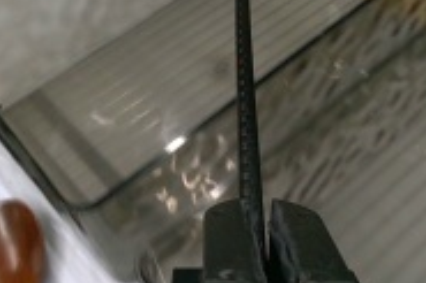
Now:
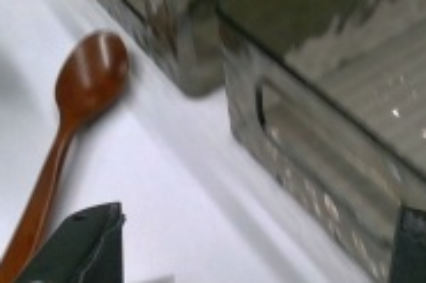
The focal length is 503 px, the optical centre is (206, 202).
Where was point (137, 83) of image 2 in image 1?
[58, 264]
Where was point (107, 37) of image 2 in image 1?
[6, 213]
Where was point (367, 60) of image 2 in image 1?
[325, 211]
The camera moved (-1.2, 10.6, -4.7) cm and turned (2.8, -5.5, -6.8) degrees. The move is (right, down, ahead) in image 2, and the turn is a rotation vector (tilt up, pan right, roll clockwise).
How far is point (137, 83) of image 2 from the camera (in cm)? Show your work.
Match in image 1: (58, 264)
Lens distortion: small
Corrected for the turn = (58, 264) rotated by (-2.8, 5.5, 6.8) degrees = (101, 272)
Parallax in y = 272 − 83 = 189 px
Pixels from centre = 272 − 202 = 70 px
Depth = (focal length × move down − pixels from centre × move ahead) ÷ parallax = (503 × 10.6 − 70 × (-4.7)) ÷ 189 = (5331.8 − (-329)) ÷ 189 = 5660.8 ÷ 189 = 30.0 cm
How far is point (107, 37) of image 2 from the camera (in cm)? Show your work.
Match in image 1: (6, 213)
Lens distortion: small
Corrected for the turn = (6, 213) rotated by (-2.8, 5.5, 6.8) degrees = (58, 217)
Parallax in y = 217 − 37 = 180 px
Pixels from centre = 217 − 202 = 15 px
Depth = (focal length × move down − pixels from centre × move ahead) ÷ parallax = (503 × 10.6 − 15 × (-4.7)) ÷ 180 = (5331.8 − (-70.5)) ÷ 180 = 5402.3 ÷ 180 = 30.0 cm
